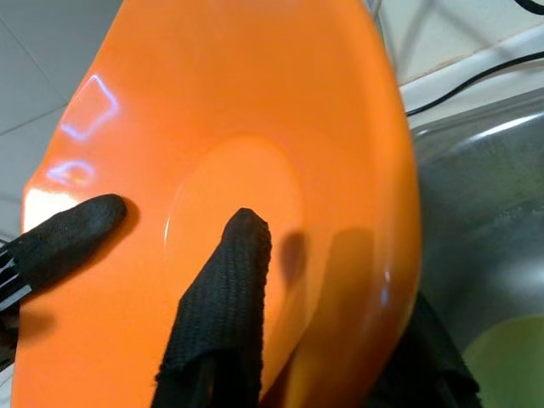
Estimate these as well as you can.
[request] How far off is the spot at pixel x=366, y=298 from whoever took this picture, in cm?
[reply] 6 cm
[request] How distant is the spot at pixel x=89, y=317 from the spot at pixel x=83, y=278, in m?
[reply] 0.02 m
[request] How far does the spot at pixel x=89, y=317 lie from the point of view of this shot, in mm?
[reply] 178 mm
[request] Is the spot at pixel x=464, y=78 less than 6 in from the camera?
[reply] nope
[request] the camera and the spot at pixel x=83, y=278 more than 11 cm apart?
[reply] yep
